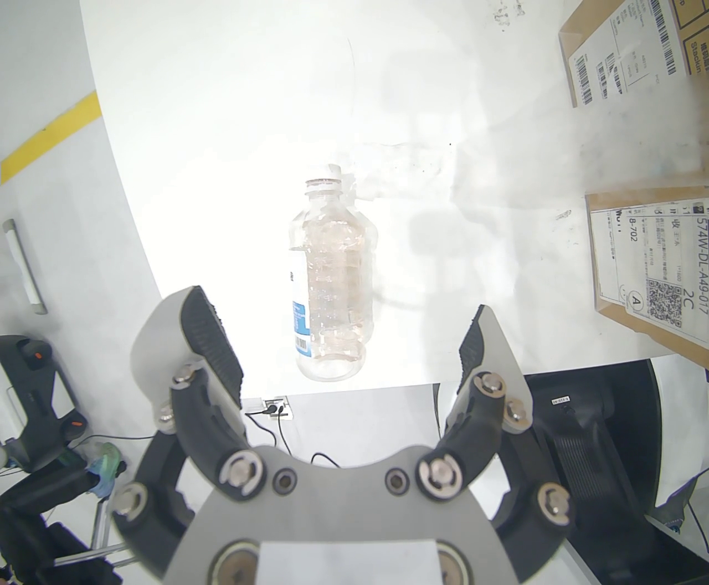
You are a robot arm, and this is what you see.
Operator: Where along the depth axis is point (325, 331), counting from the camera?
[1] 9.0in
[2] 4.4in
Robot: 1
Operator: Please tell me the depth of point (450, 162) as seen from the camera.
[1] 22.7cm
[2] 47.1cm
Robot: 1
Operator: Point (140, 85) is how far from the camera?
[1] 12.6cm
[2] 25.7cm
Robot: 2
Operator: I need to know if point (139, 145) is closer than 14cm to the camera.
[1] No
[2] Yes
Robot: 1
